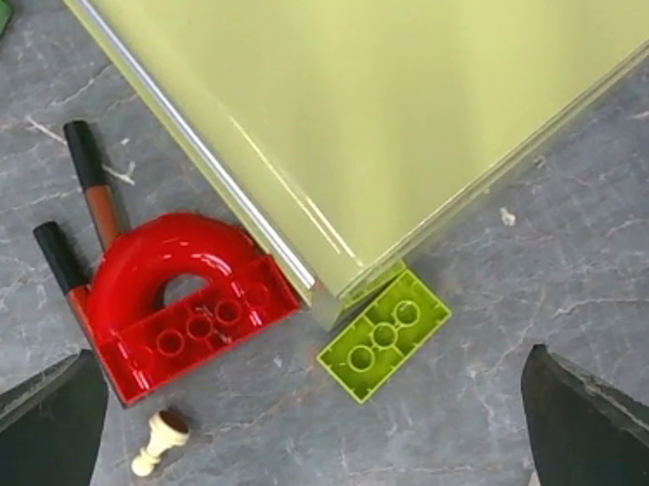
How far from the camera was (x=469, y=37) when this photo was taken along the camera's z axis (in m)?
0.217

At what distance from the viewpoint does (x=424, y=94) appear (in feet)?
0.711

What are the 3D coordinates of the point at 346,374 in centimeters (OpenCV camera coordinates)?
(1.1, 6.6, 37.1)

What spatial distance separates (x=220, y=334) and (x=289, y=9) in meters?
0.189

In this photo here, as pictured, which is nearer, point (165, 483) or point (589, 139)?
point (165, 483)

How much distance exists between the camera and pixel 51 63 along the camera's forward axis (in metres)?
0.412

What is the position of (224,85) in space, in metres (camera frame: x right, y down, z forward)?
(-0.030, -0.046, 0.224)

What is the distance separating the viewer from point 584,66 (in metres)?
0.212

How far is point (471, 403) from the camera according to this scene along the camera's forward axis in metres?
0.384

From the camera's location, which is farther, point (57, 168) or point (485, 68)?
point (57, 168)

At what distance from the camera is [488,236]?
402 millimetres

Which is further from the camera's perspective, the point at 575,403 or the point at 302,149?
the point at 302,149

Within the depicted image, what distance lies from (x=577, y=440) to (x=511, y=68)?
0.127 metres

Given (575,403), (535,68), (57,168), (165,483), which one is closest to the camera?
(575,403)

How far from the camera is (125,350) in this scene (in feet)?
1.187

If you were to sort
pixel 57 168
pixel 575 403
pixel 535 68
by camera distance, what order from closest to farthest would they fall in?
pixel 575 403 < pixel 535 68 < pixel 57 168

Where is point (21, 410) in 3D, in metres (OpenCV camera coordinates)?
(-0.044, 0.024, 0.107)

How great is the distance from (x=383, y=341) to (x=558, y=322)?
0.096m

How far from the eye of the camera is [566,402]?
122mm

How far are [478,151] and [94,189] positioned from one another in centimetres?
23.9

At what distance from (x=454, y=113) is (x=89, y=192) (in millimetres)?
236

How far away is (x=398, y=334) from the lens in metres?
0.373

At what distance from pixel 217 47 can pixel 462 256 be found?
0.703ft
